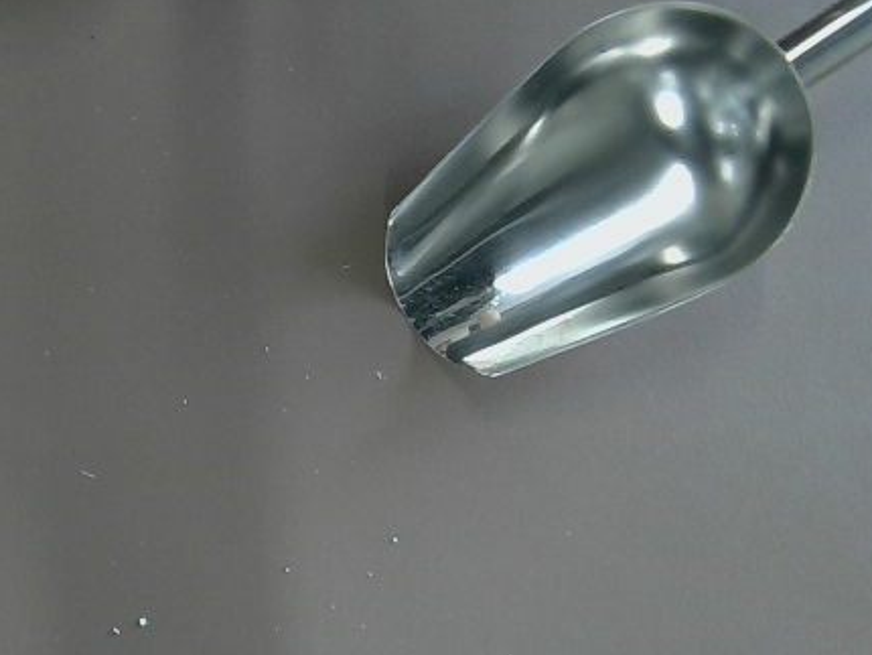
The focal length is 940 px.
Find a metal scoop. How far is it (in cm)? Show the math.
Pixel: (639, 167)
Endpoints: (599, 21), (782, 230)
Size in the image = sqrt((782 - 599)^2 + (230 - 21)^2) = 278 px
Actual size ≈ 9.2 cm
Depth = focal length * actual size / size in the image = 940 * 9.2 / 278 = 31.1 cm
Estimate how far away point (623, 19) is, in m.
0.31
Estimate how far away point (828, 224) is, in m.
0.34
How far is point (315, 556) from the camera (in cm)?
35.7
